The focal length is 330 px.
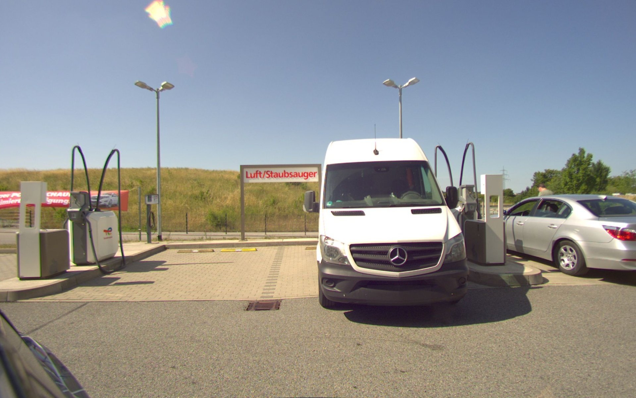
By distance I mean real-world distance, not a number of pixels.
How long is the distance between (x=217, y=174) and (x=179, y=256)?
168ft

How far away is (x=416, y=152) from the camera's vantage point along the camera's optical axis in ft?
17.7

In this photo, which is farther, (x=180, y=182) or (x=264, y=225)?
(x=180, y=182)

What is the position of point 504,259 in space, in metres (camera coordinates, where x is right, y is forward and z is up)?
(3.45, 5.97, -1.08)

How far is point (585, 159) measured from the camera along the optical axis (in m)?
23.2

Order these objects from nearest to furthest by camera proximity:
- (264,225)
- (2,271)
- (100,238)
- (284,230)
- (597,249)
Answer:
(597,249) < (100,238) < (2,271) < (284,230) < (264,225)

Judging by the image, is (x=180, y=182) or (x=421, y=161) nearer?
(x=421, y=161)

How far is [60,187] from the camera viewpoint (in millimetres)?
37790

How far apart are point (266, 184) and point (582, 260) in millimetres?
7944

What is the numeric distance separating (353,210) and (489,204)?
121 inches

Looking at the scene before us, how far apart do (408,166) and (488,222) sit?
1.88 meters

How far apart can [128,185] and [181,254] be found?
114 feet

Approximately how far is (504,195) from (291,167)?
6.20 metres

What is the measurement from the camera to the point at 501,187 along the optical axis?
605cm

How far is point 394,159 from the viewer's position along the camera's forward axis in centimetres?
525

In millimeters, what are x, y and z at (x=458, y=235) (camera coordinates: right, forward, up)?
(1739, 3938, -439)

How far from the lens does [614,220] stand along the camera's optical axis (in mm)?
5584

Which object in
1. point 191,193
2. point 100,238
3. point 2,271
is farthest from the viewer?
point 191,193

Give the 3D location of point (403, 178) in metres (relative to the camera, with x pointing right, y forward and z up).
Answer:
(1.66, 6.05, 0.34)

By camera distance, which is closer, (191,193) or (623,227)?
(623,227)

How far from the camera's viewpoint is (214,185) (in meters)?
43.0

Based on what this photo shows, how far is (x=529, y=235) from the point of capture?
7135mm

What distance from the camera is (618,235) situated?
205 inches
